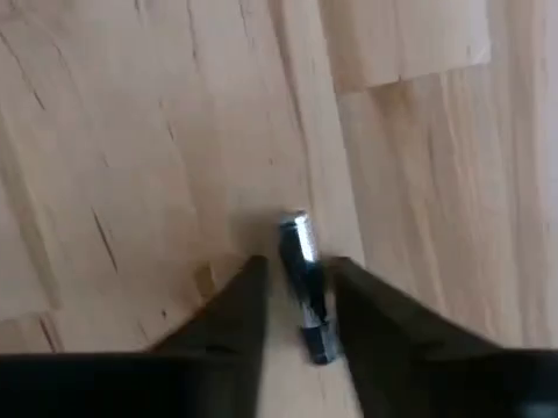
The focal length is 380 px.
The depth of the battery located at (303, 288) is 9.6cm.
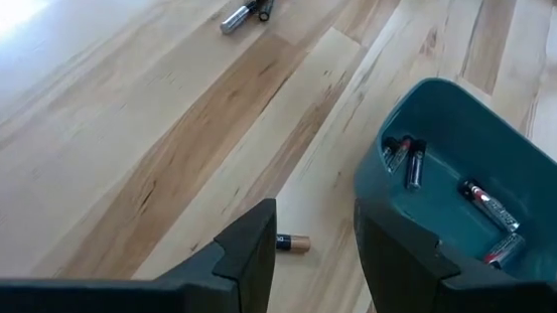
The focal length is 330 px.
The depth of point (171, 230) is 20.1cm.
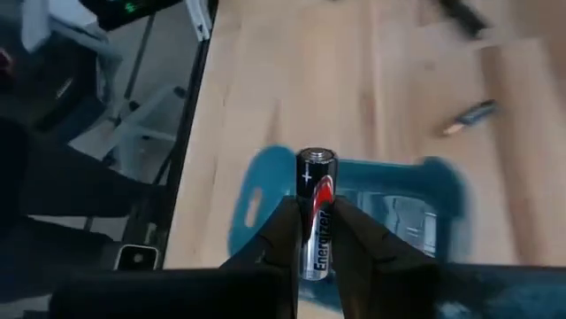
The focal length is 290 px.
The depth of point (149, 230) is 31.8cm.
